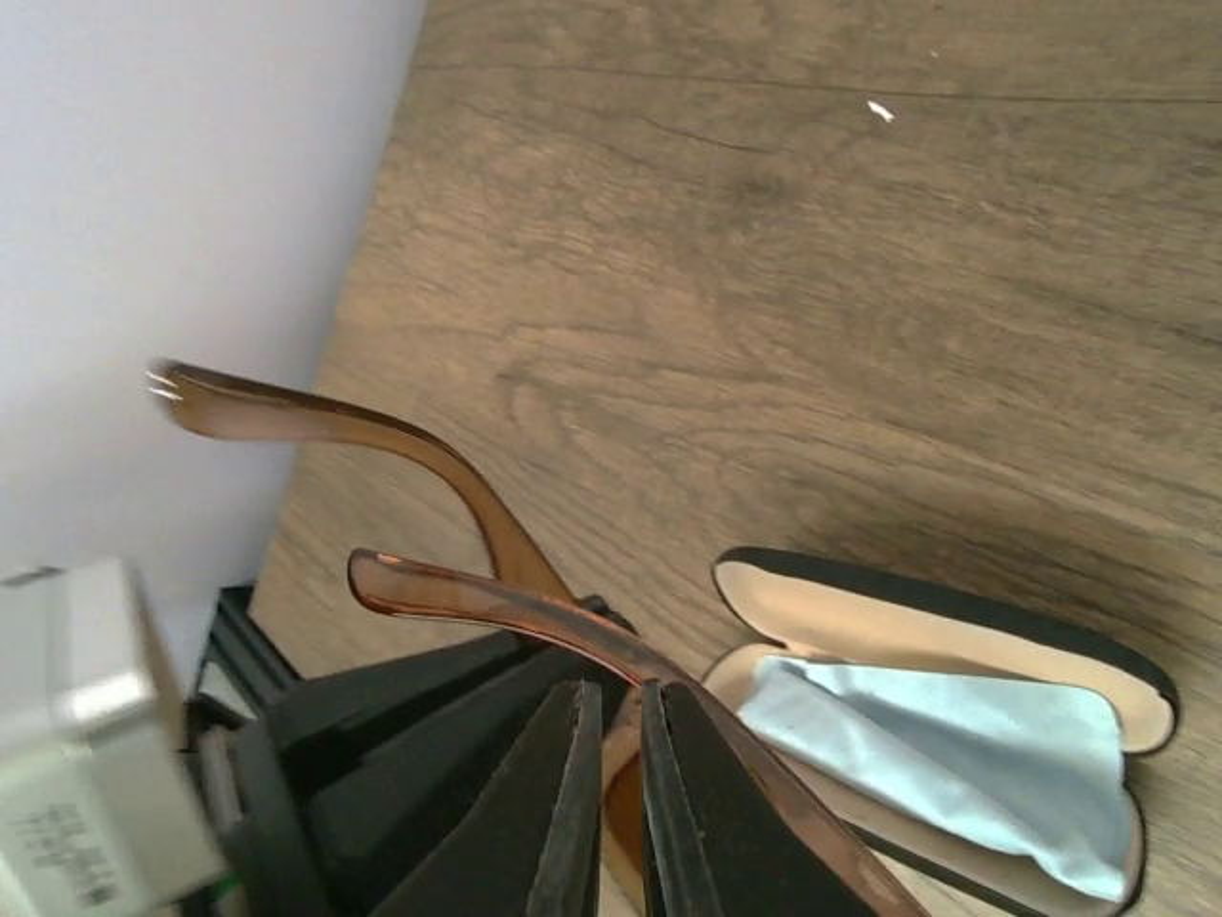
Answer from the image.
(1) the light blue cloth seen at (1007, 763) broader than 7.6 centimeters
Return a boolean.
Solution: false
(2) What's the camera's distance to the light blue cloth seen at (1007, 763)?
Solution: Somewhere near 26.1 centimeters.
